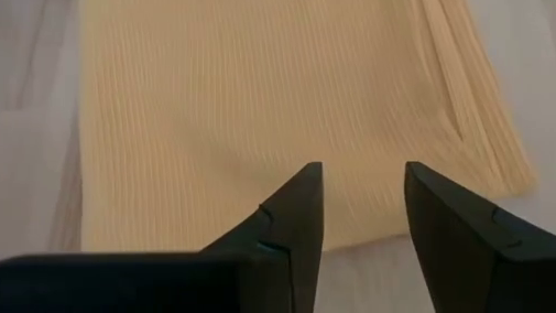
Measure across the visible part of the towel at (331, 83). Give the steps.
Actual size ≈ 26.7 cm
Edge pixels: (83, 83), (495, 83)
Apparent size = 495 - 83 = 412 px
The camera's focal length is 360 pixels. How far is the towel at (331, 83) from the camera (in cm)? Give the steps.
Depth = focal length · actual size / apparent size = 360 · 26.7 / 412 = 23.3 cm
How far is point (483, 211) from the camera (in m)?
0.075
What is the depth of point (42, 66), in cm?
25.9
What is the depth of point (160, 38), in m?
0.244
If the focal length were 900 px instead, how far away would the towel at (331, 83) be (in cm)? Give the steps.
Depth = focal length · actual size / apparent size = 900 · 26.7 / 412 = 58.3 cm
